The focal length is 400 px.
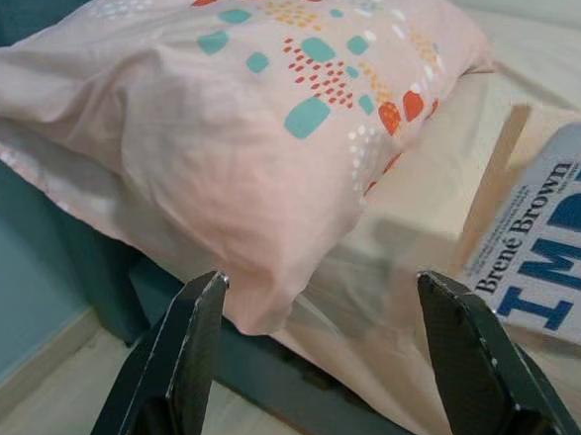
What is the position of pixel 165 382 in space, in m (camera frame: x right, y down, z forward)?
(-0.022, 0.028, 0.070)

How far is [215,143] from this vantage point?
0.937ft

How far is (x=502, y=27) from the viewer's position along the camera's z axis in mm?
818

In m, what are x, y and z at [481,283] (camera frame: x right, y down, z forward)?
(0.129, 0.044, 0.271)

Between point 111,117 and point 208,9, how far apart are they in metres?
0.12

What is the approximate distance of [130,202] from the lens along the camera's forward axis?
0.36 m

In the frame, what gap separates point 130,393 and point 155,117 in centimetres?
26.0

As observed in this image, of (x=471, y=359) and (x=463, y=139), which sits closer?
(x=471, y=359)

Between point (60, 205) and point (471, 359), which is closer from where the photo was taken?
point (471, 359)

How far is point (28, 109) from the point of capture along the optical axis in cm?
32.9

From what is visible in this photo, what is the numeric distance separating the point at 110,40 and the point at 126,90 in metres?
0.05

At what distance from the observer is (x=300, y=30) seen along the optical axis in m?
0.33

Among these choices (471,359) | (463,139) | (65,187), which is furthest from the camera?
(463,139)

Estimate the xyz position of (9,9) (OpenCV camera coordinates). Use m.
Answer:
(-0.255, -0.189, 0.365)

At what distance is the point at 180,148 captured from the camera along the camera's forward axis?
0.968ft

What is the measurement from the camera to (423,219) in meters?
0.37

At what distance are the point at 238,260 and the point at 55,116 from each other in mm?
195

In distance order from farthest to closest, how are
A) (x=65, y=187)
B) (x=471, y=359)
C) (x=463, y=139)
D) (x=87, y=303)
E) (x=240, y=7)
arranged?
1. (x=87, y=303)
2. (x=463, y=139)
3. (x=65, y=187)
4. (x=240, y=7)
5. (x=471, y=359)

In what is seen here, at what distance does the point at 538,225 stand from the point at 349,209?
125 millimetres

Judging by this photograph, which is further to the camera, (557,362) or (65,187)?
(65,187)

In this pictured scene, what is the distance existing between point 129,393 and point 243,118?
0.777 ft

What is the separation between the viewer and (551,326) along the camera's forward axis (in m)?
0.27

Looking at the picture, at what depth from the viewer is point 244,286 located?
299mm
